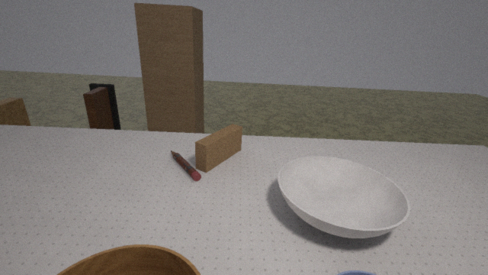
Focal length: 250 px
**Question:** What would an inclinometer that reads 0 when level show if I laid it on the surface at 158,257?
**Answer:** 90 deg

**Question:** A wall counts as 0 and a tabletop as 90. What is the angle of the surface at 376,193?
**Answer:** 42 deg

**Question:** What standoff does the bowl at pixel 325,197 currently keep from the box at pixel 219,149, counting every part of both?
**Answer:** 15cm

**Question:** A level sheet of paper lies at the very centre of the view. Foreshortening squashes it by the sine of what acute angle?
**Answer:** 24 deg

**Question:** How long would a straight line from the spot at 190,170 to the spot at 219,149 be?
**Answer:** 8cm

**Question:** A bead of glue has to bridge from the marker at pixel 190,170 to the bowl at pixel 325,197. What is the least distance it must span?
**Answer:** 15cm

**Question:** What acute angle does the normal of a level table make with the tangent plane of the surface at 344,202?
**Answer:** 88 deg

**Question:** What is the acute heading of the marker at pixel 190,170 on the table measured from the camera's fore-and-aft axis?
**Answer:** 38 deg

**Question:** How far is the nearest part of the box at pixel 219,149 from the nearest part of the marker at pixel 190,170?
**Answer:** 1cm

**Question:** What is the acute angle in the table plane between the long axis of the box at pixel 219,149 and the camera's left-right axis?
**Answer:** 58 deg

